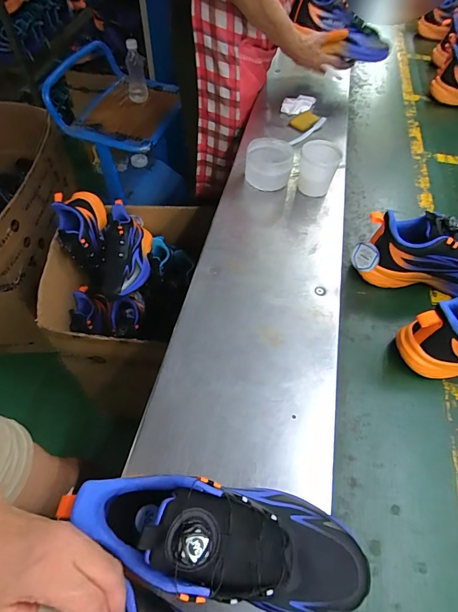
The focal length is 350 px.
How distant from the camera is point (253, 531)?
0.306 metres

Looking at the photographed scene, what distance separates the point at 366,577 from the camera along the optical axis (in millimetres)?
331

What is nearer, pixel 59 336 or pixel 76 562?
pixel 76 562

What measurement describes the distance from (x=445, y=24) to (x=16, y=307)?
1626mm

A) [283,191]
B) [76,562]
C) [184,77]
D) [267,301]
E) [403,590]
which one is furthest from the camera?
[184,77]

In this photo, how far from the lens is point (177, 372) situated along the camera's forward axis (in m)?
0.481

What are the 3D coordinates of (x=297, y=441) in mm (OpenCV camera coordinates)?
(84, 166, 438)

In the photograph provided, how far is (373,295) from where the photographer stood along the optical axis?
0.597m

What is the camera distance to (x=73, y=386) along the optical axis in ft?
3.893

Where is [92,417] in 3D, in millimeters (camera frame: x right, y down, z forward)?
(-447, 365, 1167)

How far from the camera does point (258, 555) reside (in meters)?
0.296

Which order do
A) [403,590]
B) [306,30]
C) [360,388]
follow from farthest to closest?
[306,30] → [360,388] → [403,590]

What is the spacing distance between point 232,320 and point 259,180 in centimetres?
31.9

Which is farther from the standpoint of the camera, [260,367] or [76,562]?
[260,367]

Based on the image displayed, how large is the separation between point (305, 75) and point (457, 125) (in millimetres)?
436

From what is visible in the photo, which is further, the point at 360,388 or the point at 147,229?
the point at 147,229

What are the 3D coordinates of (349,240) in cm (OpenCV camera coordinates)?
(23.0, -12.6, 67.7)

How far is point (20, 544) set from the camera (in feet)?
0.794

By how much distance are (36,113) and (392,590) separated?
5.081 ft

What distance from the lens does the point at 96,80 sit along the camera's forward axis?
1393 millimetres

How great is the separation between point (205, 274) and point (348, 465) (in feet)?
1.117

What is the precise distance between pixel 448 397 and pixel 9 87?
213.4cm

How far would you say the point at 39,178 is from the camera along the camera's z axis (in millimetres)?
1021
